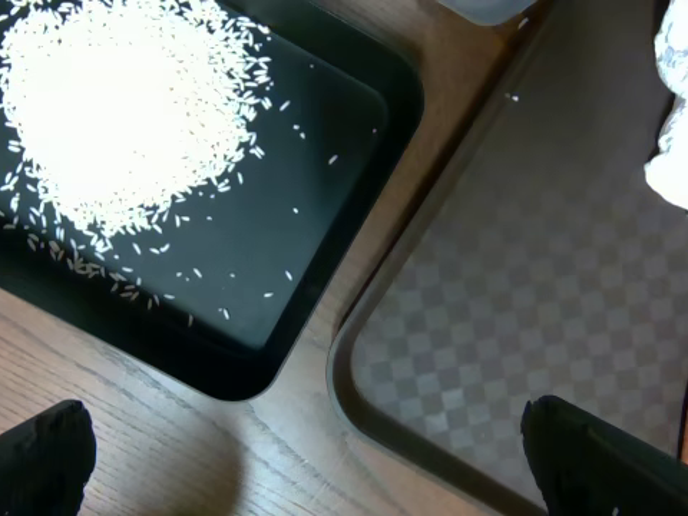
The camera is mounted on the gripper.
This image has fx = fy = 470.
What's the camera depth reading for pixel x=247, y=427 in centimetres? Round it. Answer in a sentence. The depth is 27 cm.
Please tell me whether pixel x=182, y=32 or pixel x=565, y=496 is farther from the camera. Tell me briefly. Pixel x=182, y=32, by depth.
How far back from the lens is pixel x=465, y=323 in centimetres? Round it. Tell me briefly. Roughly 27 cm.
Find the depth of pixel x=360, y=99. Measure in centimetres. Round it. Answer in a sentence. It's about 25 cm away.
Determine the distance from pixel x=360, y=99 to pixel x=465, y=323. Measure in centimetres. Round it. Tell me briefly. About 14 cm apart.
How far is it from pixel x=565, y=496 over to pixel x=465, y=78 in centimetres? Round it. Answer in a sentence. That's roughly 22 cm.
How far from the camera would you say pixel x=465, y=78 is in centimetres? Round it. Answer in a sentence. It's roughly 25 cm from the lens.
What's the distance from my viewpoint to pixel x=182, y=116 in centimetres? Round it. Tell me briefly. About 24 cm from the camera.
